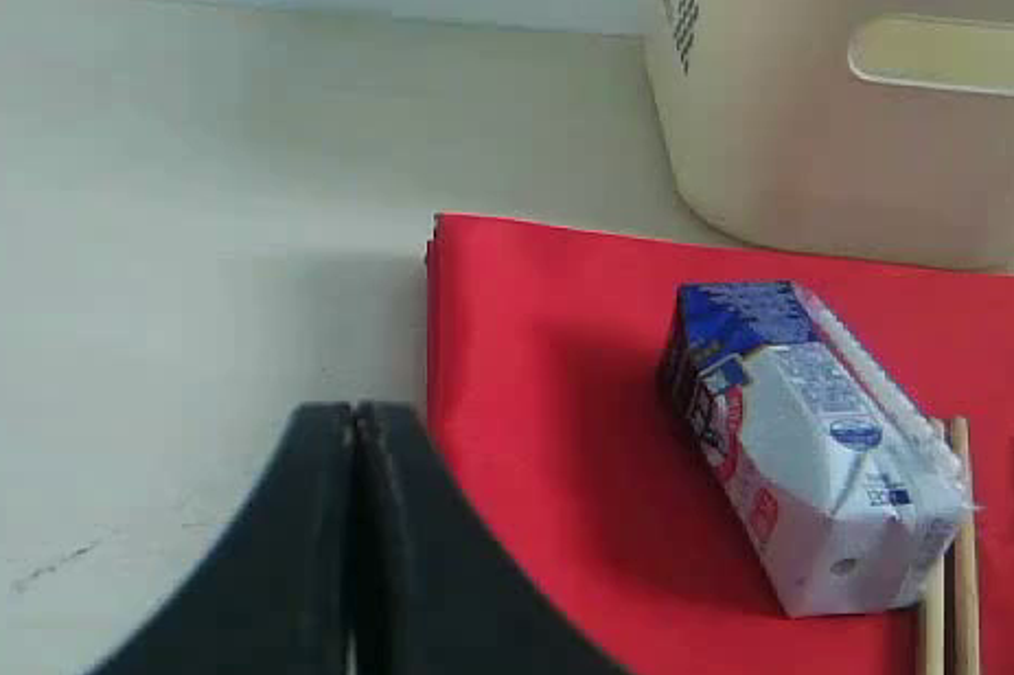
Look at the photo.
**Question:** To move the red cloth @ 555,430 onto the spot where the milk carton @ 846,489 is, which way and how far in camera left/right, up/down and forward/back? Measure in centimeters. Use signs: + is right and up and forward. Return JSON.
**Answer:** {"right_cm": 6.7, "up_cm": -0.1, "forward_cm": -7.0}

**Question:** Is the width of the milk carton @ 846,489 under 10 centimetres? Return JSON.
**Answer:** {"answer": true}

